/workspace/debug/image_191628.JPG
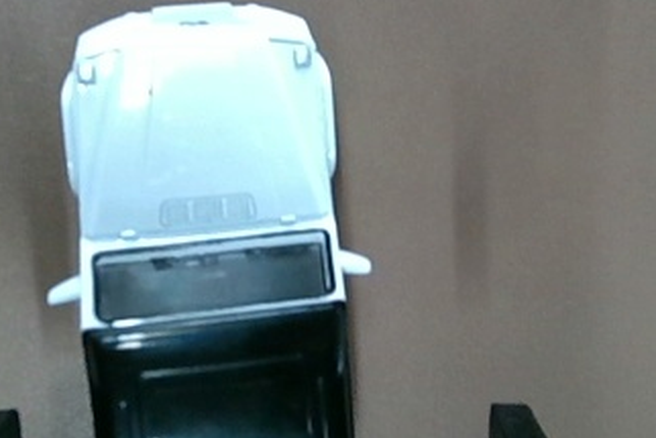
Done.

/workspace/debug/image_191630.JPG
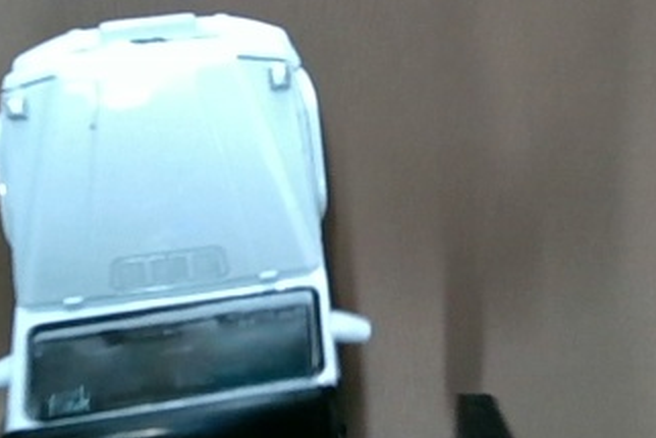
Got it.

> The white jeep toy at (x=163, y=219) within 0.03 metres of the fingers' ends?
no
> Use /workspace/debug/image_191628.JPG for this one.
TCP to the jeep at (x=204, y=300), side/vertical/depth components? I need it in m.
0.007 metres to the left, 0.036 metres up, 0.030 metres back
